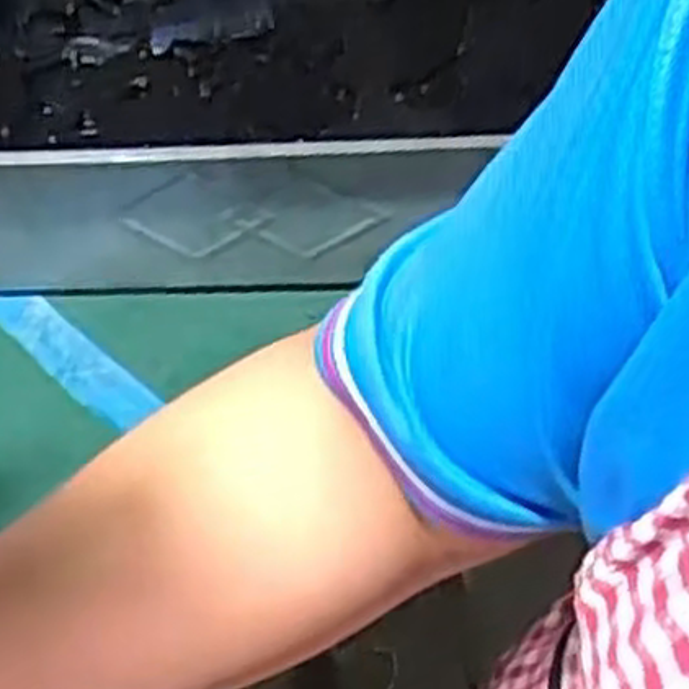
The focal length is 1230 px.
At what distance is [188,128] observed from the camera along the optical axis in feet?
2.816

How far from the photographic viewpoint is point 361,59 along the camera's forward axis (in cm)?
87.7

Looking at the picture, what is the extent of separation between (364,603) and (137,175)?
393 mm

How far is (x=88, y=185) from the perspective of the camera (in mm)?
724

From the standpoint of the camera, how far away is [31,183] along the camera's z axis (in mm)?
719

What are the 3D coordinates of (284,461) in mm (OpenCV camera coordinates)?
(-19, 36, 382)

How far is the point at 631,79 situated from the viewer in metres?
0.298

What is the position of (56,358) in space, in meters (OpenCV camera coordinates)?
(-0.186, 0.009, 0.790)

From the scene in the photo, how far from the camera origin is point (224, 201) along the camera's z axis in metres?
0.745

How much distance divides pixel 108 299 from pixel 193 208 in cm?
10.7

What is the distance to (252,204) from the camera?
74.5 centimetres

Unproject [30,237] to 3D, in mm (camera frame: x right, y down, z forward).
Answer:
(-195, -66, 763)

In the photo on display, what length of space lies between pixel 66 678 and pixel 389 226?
47.0 centimetres

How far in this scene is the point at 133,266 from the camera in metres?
0.796

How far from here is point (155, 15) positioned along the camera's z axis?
0.912 metres
